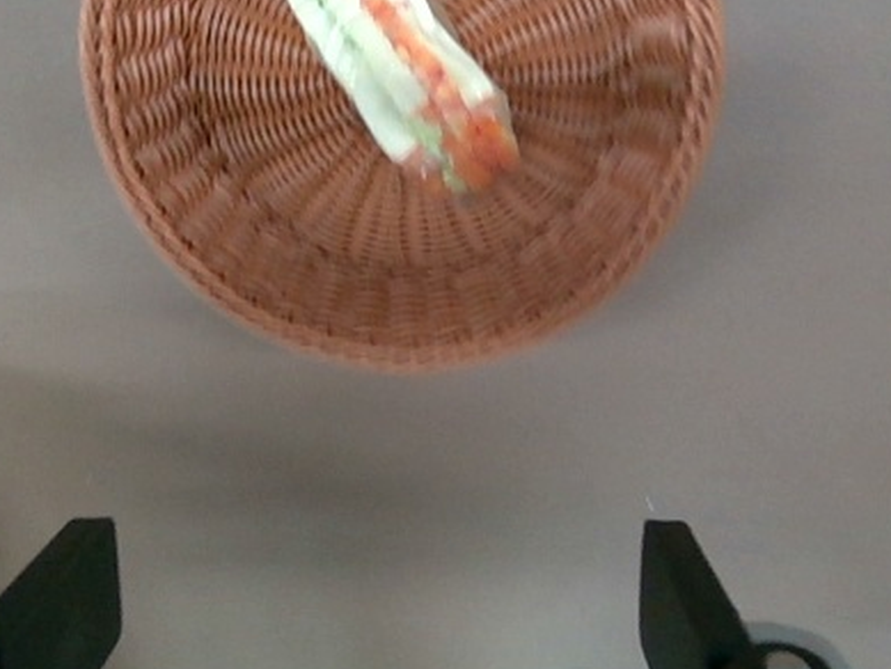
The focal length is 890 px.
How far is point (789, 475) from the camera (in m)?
0.534
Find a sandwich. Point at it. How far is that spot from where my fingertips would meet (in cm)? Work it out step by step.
Where the fingertips would meet: pixel (387, 532), depth ≈ 16.3 cm
Sandwich: pixel (392, 76), depth ≈ 34.6 cm
Ahead = object depth - fingertip depth = 34.6 - 16.3 = 18.3 cm
Right of the fingertips ≈ -1.1 cm
Down from the fingertips ≈ -11.9 cm
Distance = sqrt(ahead^2 + right^2 + down^2) = sqrt(18.3^2 + (-1.1)^2 + (-11.9)^2) = 21.9 cm
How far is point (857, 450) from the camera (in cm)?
52.6
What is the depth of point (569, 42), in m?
0.438
